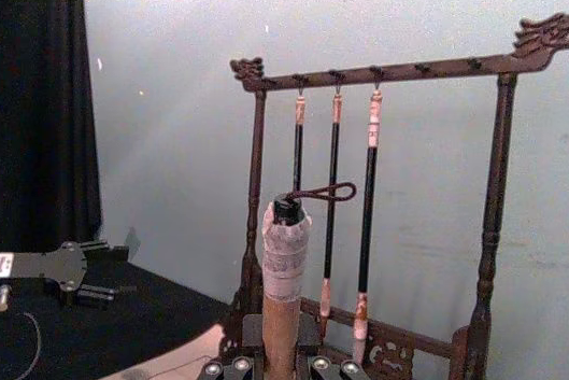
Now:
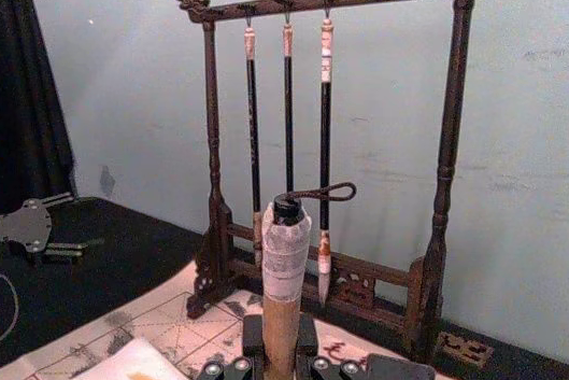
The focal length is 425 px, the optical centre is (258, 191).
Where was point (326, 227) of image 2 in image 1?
[364, 290]
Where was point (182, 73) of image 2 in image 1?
[222, 143]
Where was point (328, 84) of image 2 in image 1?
[374, 149]
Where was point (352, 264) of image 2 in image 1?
[390, 331]
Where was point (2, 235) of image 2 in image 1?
[39, 271]
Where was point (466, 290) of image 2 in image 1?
[507, 375]
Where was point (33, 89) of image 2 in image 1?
[76, 151]
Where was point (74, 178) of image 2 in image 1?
[99, 239]
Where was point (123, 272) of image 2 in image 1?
[142, 332]
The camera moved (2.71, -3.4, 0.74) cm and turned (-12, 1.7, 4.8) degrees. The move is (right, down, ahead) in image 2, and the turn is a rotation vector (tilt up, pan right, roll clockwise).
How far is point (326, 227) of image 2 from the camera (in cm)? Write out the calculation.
In image 1: (364, 290)
Lens distortion: small
Corrected for the turn = (364, 290) rotated by (12, -1.7, -4.8) degrees = (352, 191)
Shift in y = 191 - 227 = -36 px
Pixels from centre = 191 - 191 = 0 px
Depth = (focal length × move down - pixels from centre × move ahead) / shift = (425 × (-3.4) - 0 × 0.74) / (-36) = (-1445 - 0) / (-36) = -1445 / (-36) = 40.1 cm
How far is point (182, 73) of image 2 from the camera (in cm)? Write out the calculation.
In image 1: (222, 143)
Lens distortion: small
Corrected for the turn = (222, 143) rotated by (12, -1.7, -4.8) degrees = (199, 53)
Shift in y = 53 - 73 = -20 px
Pixels from centre = 53 - 191 = -138 px
Depth = (focal length × move down - pixels from centre × move ahead) / shift = (425 × (-3.4) - (-138) × 0.74) / (-20) = (-1445 - (-102.12)) / (-20) = -1342.88 / (-20) = 67.1 cm
